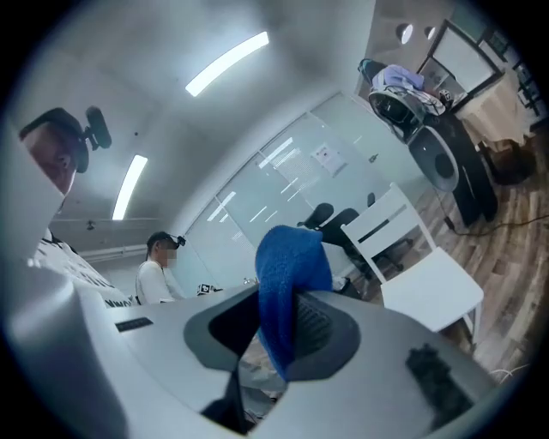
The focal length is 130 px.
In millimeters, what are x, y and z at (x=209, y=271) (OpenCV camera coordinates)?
(-1253, 952, 2177)

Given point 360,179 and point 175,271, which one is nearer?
point 360,179

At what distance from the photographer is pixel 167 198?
2353 millimetres

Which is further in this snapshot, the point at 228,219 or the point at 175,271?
the point at 175,271

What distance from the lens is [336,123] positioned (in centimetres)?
174.2

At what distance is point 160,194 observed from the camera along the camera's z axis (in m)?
2.20

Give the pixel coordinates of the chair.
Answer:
[429,287]

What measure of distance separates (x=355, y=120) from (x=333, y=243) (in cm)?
213.6

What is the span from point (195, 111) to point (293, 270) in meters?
2.77

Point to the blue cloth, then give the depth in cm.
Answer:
(287, 284), 8.7 cm

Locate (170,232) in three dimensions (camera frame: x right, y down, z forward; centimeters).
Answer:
(-236.0, 26.8, 239.1)

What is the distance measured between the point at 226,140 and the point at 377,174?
2675 mm

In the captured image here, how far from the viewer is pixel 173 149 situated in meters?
1.84

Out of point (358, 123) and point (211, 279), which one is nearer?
point (358, 123)

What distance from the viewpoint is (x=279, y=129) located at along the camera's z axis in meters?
1.93

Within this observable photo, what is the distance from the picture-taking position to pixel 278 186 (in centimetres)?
192.7

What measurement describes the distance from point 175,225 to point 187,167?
4.079ft

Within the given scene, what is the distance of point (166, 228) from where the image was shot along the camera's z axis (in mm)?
2412

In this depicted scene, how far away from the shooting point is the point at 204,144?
217.8 centimetres
